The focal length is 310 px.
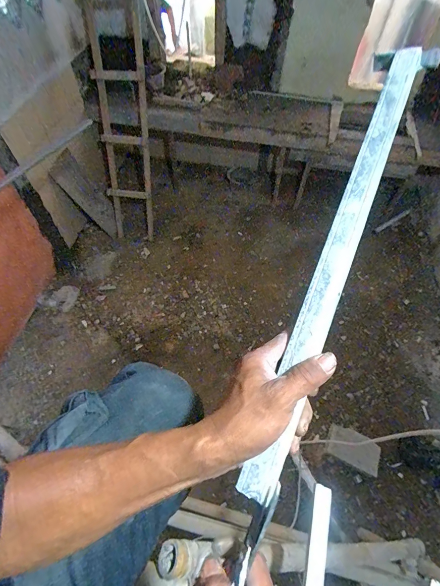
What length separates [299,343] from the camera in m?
0.30

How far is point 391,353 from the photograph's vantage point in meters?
2.40

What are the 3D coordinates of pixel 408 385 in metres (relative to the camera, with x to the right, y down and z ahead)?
(1.372, 0.671, 2.270)

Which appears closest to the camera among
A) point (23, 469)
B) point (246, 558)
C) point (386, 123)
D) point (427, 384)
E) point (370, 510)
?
point (246, 558)

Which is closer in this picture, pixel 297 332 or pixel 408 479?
pixel 297 332

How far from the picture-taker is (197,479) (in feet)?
0.87

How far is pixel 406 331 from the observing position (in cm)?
241.5

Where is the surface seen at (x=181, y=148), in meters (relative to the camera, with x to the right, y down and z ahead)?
(-0.323, -1.231, 2.645)

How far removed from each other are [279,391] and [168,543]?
459 millimetres

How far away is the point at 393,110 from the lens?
37.2 centimetres

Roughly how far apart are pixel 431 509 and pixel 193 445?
7.735 ft

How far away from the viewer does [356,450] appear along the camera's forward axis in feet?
6.76

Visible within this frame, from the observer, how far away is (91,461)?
27.1 cm

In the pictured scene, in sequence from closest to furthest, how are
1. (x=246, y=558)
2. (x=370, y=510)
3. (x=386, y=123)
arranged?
1. (x=246, y=558)
2. (x=386, y=123)
3. (x=370, y=510)

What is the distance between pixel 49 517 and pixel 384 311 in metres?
2.66

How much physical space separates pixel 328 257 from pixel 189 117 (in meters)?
2.69

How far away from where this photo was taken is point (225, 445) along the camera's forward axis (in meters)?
0.26

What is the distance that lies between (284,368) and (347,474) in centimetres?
219.6

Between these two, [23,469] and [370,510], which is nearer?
[23,469]

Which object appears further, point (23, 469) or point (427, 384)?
point (427, 384)

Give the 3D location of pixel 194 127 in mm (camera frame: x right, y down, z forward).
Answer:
(-219, -1397, 2628)

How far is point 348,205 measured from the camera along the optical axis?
341 mm

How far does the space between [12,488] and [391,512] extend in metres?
2.36
